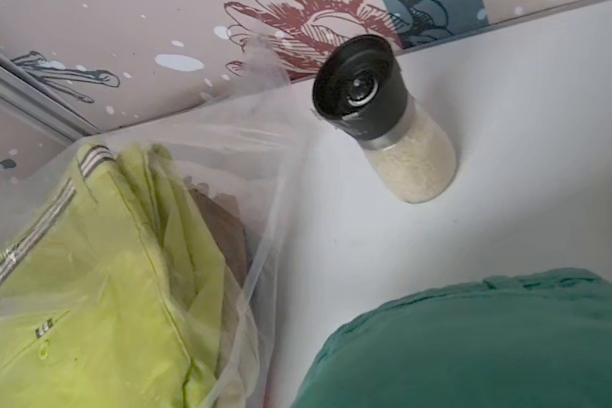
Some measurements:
Q: Please check if the black cap at (360,93)'s width goes beyond 1 in.
A: Yes
Q: Compute the depth of the black cap at (360,93) in camera coordinates. (in inches) Roughly is fine.
A: 13
